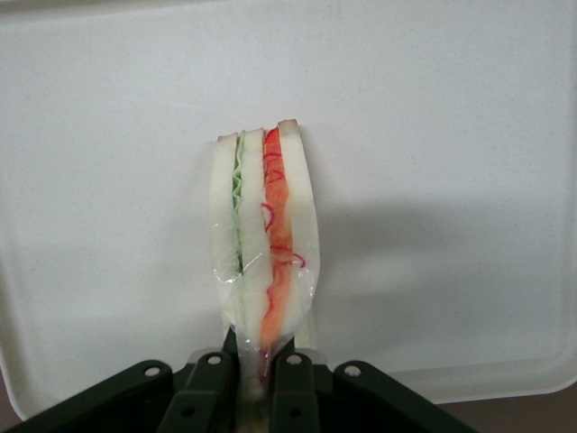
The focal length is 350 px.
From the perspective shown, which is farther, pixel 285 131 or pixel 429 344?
pixel 429 344

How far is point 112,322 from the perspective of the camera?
0.228 m

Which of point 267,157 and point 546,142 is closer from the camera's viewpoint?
point 267,157

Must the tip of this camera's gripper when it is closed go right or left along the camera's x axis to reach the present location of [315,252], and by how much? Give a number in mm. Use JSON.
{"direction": "right", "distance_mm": 22}

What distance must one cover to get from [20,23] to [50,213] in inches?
4.22

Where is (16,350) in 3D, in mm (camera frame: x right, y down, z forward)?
(-182, 85, 231)

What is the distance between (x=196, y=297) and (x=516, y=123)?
222 millimetres

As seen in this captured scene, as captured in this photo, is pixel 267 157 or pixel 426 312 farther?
pixel 426 312

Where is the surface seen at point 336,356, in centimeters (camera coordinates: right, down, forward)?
(3.0, 9.0, 23.1)

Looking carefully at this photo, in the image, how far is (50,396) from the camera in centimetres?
23.6

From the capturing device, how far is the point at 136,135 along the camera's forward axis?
0.207 m

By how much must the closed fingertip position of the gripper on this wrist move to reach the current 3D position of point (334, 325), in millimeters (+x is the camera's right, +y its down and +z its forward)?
(40, 15, 63)

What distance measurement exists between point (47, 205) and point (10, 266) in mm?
48

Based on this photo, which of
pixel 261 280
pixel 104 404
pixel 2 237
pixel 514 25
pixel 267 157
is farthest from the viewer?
pixel 2 237

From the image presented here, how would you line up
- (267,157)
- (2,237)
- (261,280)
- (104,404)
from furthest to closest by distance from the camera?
(2,237)
(267,157)
(261,280)
(104,404)

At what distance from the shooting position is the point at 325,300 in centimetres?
22.4

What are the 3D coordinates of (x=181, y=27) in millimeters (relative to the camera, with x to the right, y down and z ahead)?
(-62, -110, 197)

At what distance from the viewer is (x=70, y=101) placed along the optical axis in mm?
203

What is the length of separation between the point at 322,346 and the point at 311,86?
0.163m

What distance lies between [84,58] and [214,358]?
18.6 cm

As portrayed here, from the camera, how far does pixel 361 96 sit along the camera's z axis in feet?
0.665

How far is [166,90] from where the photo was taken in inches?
7.97

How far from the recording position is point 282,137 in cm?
18.3

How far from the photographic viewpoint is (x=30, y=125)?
0.675 ft

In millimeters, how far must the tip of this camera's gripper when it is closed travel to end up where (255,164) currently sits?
80

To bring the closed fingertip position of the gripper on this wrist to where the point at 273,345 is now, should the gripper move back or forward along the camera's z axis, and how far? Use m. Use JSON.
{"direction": "back", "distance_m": 0.038}

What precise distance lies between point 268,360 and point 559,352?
0.218 m
